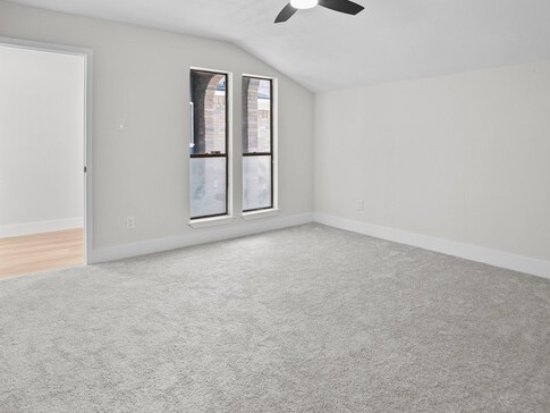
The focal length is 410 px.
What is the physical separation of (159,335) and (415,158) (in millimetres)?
3509

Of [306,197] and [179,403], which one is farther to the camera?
[306,197]

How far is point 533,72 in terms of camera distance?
377 centimetres

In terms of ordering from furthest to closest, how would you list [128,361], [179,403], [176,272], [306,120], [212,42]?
[306,120]
[212,42]
[176,272]
[128,361]
[179,403]

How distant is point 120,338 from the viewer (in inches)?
97.0

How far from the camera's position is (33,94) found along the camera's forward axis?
16.9 ft

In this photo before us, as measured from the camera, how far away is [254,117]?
5.54m

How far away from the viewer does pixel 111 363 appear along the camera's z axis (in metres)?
2.18

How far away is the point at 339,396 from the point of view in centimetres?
198

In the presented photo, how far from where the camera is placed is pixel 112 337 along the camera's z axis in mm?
2477

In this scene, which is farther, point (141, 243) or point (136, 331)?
point (141, 243)

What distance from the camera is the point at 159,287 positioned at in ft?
10.9

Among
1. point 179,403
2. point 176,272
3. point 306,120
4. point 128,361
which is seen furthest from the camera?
point 306,120

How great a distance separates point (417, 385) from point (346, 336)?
57 cm

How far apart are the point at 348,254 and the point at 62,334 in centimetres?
286

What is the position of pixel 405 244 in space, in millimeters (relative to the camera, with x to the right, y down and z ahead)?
(1506, 438, 4899)

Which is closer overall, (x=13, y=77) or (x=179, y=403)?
(x=179, y=403)

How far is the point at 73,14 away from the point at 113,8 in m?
0.44

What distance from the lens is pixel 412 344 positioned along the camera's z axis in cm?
251

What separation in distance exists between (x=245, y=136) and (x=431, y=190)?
94.6 inches

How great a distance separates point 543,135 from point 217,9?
10.2 ft

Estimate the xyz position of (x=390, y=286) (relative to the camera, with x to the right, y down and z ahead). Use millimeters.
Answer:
(955, 662, 3504)

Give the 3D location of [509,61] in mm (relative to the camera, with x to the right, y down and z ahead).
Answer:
(2115, -1311, 3837)
